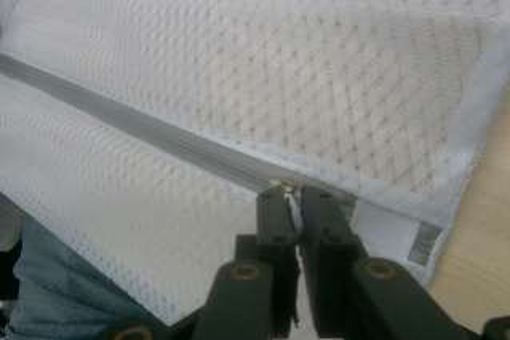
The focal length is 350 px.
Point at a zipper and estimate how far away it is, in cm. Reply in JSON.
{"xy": [256, 174], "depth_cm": 17.1}
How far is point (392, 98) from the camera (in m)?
0.145
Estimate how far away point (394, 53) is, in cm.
14.6
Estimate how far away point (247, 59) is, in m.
0.181
